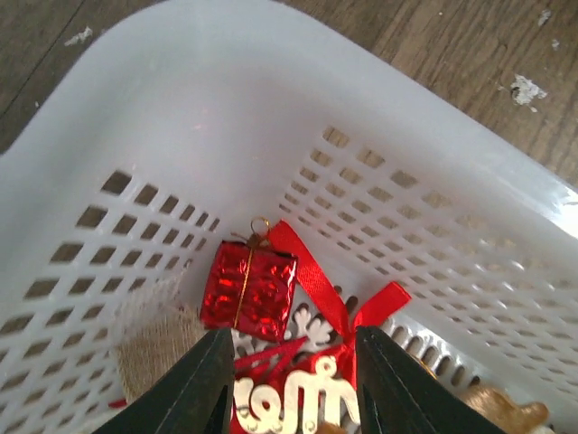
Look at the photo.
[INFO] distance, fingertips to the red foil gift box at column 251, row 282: 1.7 inches
